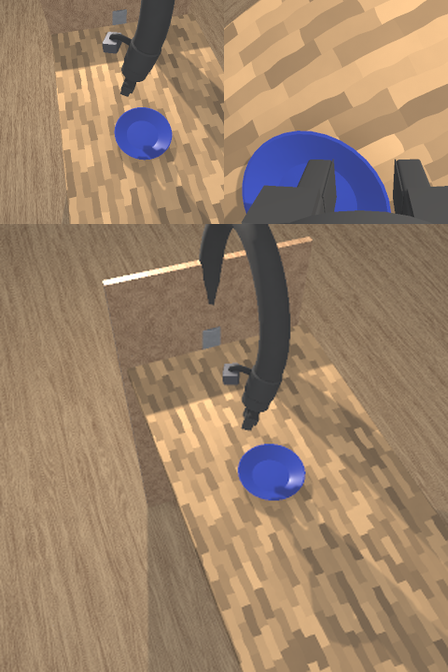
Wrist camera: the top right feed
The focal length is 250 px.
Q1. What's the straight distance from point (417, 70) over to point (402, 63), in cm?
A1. 1.4 centimetres.

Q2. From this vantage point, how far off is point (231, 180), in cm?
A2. 27.8 centimetres.

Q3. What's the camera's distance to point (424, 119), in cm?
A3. 21.3 centimetres.

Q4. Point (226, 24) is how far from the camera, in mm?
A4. 1297 millimetres.

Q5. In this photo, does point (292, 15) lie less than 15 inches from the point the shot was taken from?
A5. Yes.

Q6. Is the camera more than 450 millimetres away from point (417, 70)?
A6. No.

